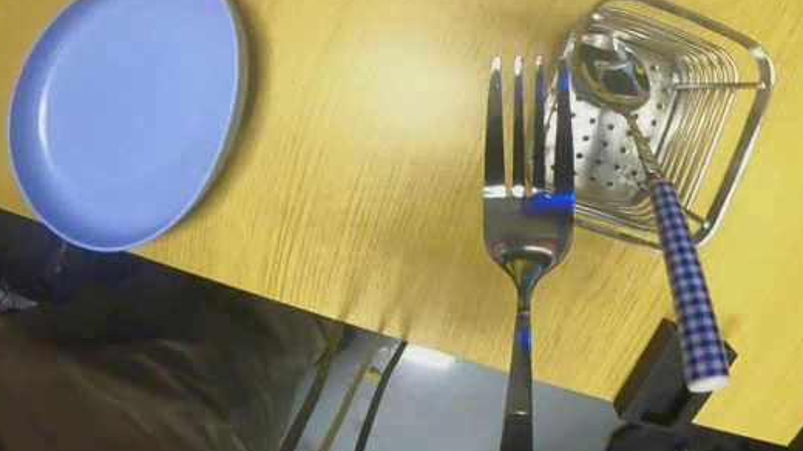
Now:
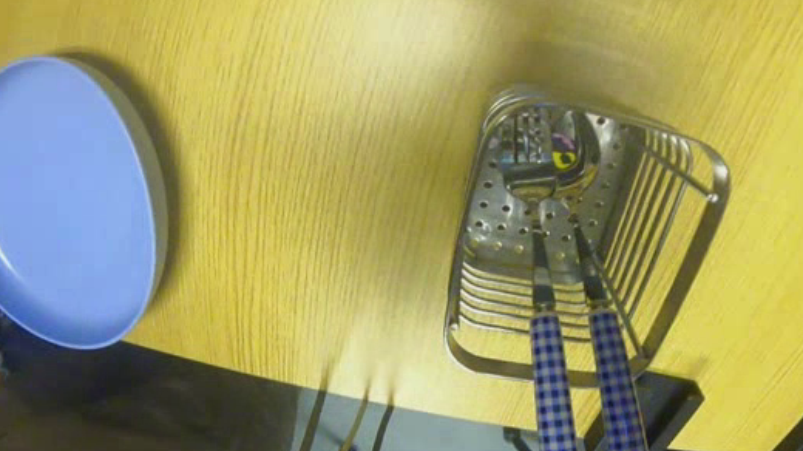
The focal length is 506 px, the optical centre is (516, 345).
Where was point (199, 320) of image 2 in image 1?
[238, 236]
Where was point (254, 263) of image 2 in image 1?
[308, 181]
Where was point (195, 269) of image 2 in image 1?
[250, 179]
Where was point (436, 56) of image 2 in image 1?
[517, 8]
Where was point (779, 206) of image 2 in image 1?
[799, 168]
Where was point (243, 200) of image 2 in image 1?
[314, 116]
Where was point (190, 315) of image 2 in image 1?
[230, 231]
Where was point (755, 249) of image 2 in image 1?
[780, 208]
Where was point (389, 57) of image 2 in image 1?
[478, 5]
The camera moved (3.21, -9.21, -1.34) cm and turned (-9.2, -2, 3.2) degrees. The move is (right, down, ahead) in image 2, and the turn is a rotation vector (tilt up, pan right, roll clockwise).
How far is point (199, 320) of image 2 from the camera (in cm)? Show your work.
Same point in image 1: (238, 236)
Lens distortion: too large to triangulate
Estimated depth ≈ 29.4 cm
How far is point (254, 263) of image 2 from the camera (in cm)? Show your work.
Same point in image 1: (308, 181)
Lens distortion: too large to triangulate
Estimated depth ≈ 26.8 cm
